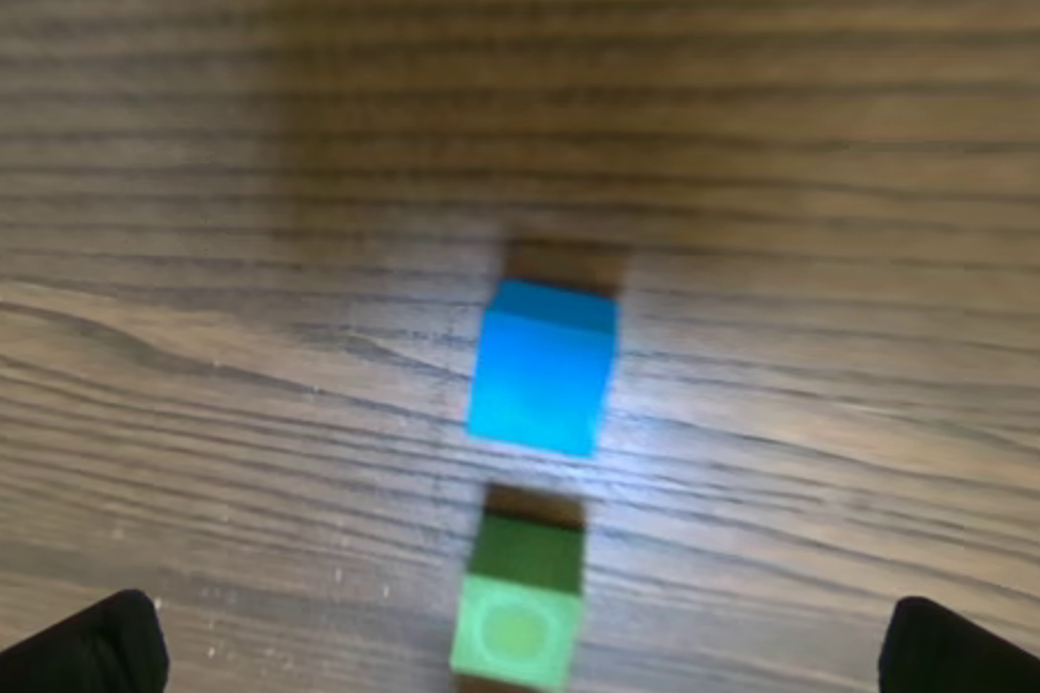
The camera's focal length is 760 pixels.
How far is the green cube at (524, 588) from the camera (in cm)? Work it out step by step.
Physical size ≈ 3.5 cm
Edges: (506, 682), (537, 527)
Size in pixels = √((537 − 506)² + (682 − 527)²) = 158 px
Depth = focal length × physical size / size in pixels = 760 × 3.5 / 158 = 16.8 cm
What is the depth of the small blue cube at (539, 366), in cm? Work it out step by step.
Physical size ≈ 2.5 cm
Edges: (479, 354), (608, 380)
Size in pixels = √((608 − 479)² + (380 − 354)²) = 132 px
Depth = focal length × physical size / size in pixels = 760 × 2.5 / 132 = 14.4 cm
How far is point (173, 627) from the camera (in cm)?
20.6
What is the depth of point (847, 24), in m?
0.14
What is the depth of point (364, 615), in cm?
19.8
